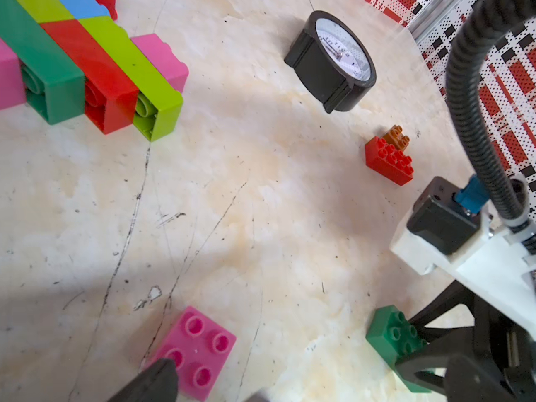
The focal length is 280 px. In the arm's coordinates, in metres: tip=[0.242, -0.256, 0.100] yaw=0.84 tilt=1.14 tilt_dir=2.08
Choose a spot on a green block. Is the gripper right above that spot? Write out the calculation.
Green block: at (52, 74)
Going straight down, the gripper lands at: (215, 384)
Offset right in the picture ≈ -0.119 m
Offset up in the picture ≈ 0.122 m
Picture right, in the arm's axes = (cos(yaw), sin(yaw)) = (cos(0.84), sin(0.84)) = (0.667, 0.745)
Picture up, in the arm's axes = (-sin(yaw), cos(yaw)) = (-0.745, 0.667)
Move = offset right × picture right + offset up × picture up = -0.119 × (0.667, 0.745) + 0.122 × (-0.745, 0.667) = (-0.170, -0.007) m
Goal = tip + move = (0.242, -0.256) + (-0.170, -0.007) = (0.072, -0.263) m
Distance to move = √((-0.170)² + (-0.007)²) = 0.170 m
Lined up (within 0.02 m)? 0.170 ≥ 0.02, so no
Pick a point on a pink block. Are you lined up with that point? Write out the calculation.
Pink block: at (198, 345)
Going straight down, the gripper lands at: (215, 384)
Offset right in the picture ≈ -0.019 m
Offset up in the picture ≈ 0.015 m
Picture right, in the arm's axes = (cos(yaw), sin(yaw)) = (cos(0.84), sin(0.84)) = (0.667, 0.745)
Picture up, in the arm's axes = (-sin(yaw), cos(yaw)) = (-0.745, 0.667)
Move = offset right × picture right + offset up × picture up = -0.019 × (0.667, 0.745) + 0.015 × (-0.745, 0.667) = (-0.024, -0.004) m
Goal = tip + move = (0.242, -0.256) + (-0.024, -0.004) = (0.218, -0.260) m
Distance to move = √((-0.024)² + (-0.004)²) = 0.024 m
Lined up (within 0.02 m)? 0.024 ≥ 0.02, so no
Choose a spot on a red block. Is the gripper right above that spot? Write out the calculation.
Red block: at (386, 160)
Going straight down, the gripper lands at: (215, 384)
Offset right in the picture ≈ 0.159 m
Offset up in the picture ≈ 0.220 m
Picture right, in the arm's axes = (cos(yaw), sin(yaw)) = (cos(0.84), sin(0.84)) = (0.667, 0.745)
Picture up, in the arm's axes = (-sin(yaw), cos(yaw)) = (-0.745, 0.667)
Move = offset right × picture right + offset up × picture up = 0.159 × (0.667, 0.745) + 0.220 × (-0.745, 0.667) = (-0.058, 0.265) m
Goal = tip + move = (0.242, -0.256) + (-0.058, 0.265) = (0.184, 0.009) m
Distance to move = √((-0.058)² + 0.265²) = 0.271 m
Lined up (within 0.02 m)? 0.271 ≥ 0.02, so no
